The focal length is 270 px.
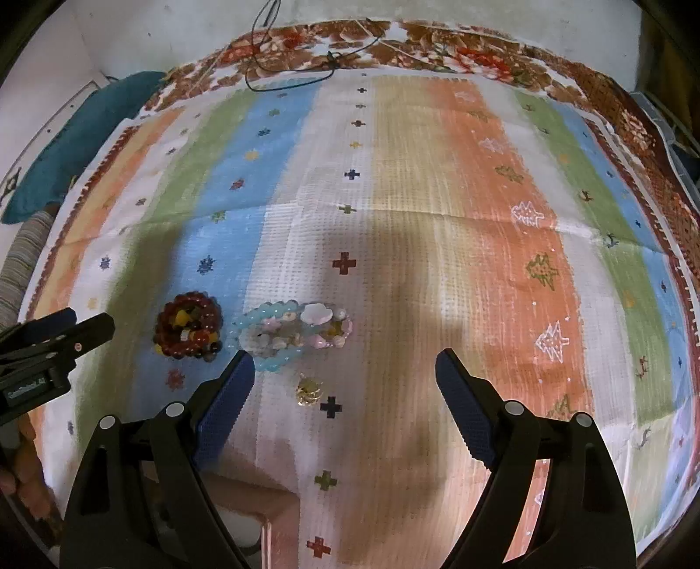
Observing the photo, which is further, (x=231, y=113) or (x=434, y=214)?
(x=231, y=113)

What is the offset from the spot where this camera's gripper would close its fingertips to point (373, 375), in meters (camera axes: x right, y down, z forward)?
(0.016, 0.027, 0.055)

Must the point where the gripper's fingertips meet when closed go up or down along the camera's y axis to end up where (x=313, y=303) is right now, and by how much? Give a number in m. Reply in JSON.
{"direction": "up", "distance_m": 0.023}

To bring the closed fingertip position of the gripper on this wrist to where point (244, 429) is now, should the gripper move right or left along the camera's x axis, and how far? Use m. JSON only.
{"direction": "left", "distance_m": 0.081}

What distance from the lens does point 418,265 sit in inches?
8.60

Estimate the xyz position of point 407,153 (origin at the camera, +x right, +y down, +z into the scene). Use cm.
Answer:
(6.9, -15.8, 28.7)

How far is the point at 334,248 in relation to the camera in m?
0.233

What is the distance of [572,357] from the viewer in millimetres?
171

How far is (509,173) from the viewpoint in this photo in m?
0.267

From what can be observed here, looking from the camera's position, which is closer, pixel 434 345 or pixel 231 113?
pixel 434 345

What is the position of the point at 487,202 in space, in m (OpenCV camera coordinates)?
(0.144, -0.087, 0.246)

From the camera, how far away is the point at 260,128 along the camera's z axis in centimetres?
34.7

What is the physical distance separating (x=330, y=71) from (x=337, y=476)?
659mm

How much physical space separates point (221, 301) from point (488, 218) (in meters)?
0.266

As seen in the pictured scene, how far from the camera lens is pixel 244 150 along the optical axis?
324 millimetres

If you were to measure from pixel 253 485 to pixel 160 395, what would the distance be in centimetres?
11.6

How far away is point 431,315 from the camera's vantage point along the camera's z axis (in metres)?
0.201

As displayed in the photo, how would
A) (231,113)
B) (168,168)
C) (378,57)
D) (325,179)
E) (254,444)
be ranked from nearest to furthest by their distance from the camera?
(254,444) → (325,179) → (168,168) → (231,113) → (378,57)

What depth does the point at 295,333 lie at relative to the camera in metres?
0.203

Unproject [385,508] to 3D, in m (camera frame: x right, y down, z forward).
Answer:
(0.025, 0.152, 0.136)

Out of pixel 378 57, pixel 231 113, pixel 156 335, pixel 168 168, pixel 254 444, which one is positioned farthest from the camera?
pixel 378 57

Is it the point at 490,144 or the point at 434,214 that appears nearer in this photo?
the point at 434,214

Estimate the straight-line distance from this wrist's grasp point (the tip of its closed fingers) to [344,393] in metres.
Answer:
0.065

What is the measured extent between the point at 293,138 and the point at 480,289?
29.8cm

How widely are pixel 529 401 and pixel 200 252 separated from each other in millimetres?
335

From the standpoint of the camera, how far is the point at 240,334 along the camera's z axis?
0.206m

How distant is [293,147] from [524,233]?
0.292 meters
